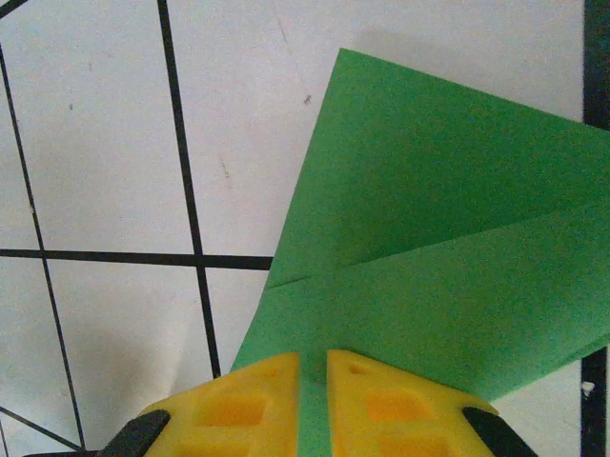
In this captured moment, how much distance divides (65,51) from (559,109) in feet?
0.503

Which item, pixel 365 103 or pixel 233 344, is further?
pixel 233 344

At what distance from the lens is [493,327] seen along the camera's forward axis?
66 mm

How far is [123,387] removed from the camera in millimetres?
156

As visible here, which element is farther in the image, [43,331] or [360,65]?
[43,331]

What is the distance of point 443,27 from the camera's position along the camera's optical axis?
0.237 ft

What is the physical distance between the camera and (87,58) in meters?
0.128

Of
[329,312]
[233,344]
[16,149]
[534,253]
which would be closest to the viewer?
[534,253]

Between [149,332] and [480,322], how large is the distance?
0.383 feet

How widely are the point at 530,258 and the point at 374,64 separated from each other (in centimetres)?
4.7

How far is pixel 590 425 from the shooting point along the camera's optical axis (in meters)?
0.072

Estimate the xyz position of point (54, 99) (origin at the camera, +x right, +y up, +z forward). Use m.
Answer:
(-0.095, 0.051, 0.142)

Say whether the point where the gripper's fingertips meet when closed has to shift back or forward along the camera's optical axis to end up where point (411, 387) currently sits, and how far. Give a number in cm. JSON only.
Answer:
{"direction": "back", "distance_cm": 2.3}

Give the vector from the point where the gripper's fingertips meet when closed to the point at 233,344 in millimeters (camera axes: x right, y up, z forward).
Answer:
(-24, -1, 25)

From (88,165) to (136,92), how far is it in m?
0.039

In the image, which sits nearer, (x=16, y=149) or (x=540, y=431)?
(x=540, y=431)

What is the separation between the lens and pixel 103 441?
17.3 centimetres

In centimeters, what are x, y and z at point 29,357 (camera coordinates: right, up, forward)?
(-14.6, -6.6, 19.8)

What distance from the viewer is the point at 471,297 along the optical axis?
0.067m

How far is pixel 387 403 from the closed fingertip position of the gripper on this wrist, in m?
0.026

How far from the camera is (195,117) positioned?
10.8 centimetres

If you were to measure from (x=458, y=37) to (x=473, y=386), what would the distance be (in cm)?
6.7

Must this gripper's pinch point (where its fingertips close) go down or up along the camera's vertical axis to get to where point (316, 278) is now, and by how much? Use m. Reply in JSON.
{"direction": "up", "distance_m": 0.024}

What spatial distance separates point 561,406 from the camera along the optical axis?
7.4 centimetres

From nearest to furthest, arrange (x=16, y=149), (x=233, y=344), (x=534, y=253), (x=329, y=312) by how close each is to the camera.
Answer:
(x=534, y=253), (x=329, y=312), (x=233, y=344), (x=16, y=149)

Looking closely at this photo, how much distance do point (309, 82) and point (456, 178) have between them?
1.67 inches

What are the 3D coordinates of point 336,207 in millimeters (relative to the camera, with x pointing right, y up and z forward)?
(7, 5, 80)
